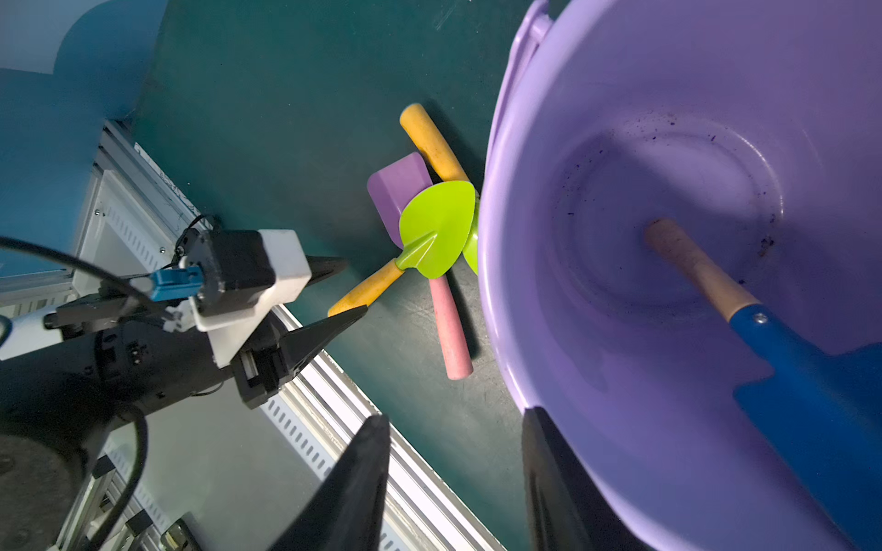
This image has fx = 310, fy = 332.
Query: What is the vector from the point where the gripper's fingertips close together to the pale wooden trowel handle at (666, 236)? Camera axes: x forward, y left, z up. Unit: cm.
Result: (12.2, -15.7, 6.5)
